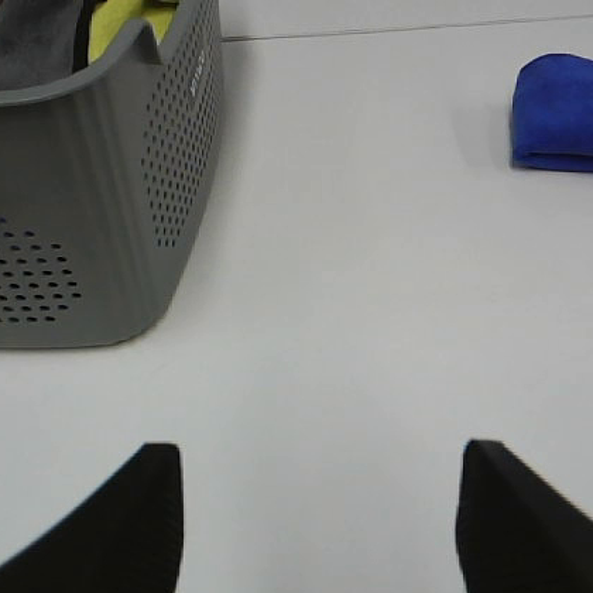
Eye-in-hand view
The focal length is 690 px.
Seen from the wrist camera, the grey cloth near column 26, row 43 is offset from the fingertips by 18.1 cm left.
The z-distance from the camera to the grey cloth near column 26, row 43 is 44.8 cm.
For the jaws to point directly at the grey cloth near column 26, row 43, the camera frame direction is up.
